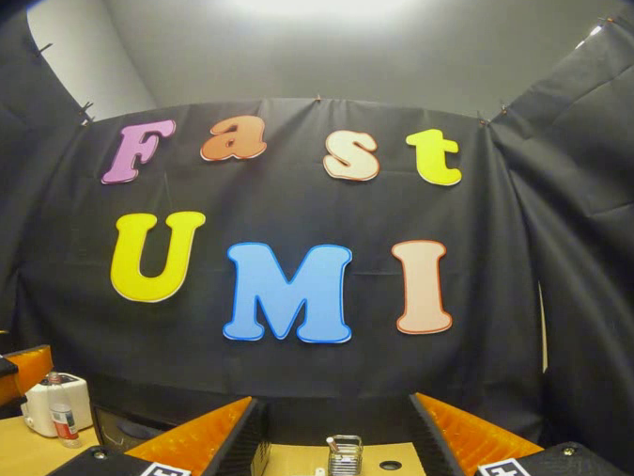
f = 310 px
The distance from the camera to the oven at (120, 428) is 349 millimeters.
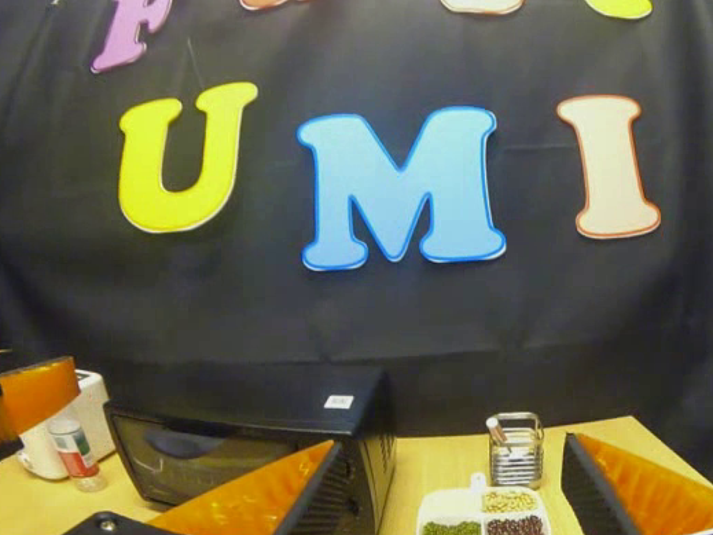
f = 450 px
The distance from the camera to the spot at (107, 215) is 823 millimeters.
